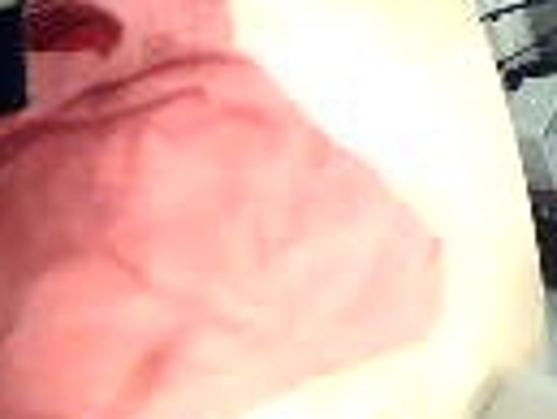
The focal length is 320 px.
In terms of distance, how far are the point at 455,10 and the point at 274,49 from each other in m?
0.20

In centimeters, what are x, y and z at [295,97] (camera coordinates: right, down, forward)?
(1.0, -7.6, 21.6)

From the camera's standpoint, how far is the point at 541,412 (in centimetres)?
28.0

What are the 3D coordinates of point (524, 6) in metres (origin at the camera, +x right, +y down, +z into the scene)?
(0.737, -0.692, 0.751)

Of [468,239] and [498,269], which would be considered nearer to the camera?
[468,239]

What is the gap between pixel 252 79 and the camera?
0.18 meters

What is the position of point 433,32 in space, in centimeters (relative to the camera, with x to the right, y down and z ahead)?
(13.1, -16.4, 25.1)

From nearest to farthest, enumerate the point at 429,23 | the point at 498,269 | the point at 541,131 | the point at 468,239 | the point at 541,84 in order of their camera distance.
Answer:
1. the point at 429,23
2. the point at 468,239
3. the point at 498,269
4. the point at 541,131
5. the point at 541,84

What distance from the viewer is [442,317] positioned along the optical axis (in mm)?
291

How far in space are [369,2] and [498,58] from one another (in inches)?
63.91

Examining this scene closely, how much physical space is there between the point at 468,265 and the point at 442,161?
0.390 feet

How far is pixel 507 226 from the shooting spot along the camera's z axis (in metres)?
0.32

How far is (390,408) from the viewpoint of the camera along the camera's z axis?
0.28 meters

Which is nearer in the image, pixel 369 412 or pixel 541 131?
pixel 369 412

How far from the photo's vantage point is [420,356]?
28.5cm

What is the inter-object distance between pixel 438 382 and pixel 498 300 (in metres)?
0.13

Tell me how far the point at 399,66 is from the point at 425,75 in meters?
0.03

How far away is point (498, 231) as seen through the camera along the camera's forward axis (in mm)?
311

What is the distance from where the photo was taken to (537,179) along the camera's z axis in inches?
37.70

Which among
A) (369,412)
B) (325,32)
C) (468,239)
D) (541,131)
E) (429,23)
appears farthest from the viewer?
(541,131)

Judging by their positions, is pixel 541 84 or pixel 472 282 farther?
pixel 541 84

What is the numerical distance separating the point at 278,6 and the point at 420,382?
1.201 feet

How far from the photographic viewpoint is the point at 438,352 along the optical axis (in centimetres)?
29.5
